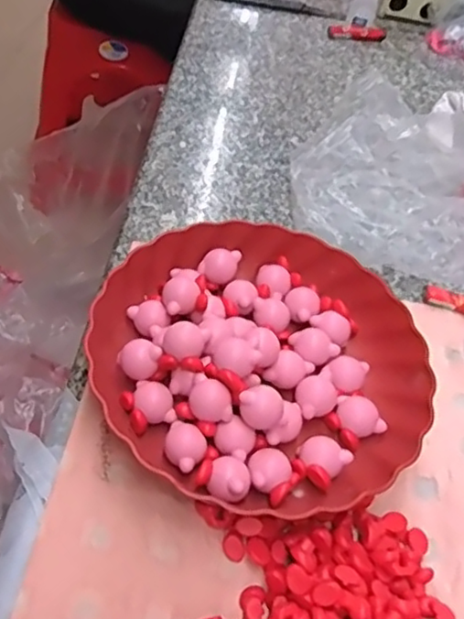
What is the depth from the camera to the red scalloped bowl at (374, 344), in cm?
45.6
